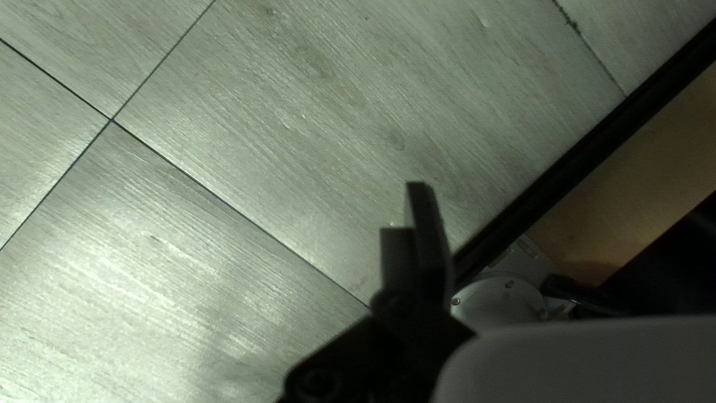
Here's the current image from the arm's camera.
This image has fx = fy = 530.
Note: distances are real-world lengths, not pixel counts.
Distance (the spot at (460, 92), the spot at (94, 397)): 45.2 centimetres.
real distance the spot at (364, 199) to the spot at (92, 281): 24.8 centimetres.
the spot at (92, 281) camera range: 47.3 centimetres.
the spot at (270, 79) depth (from camera): 42.0 centimetres.
the spot at (94, 397) observed depth: 53.0 centimetres.
farthest of the spot at (477, 273) and the spot at (460, 92): The spot at (477, 273).
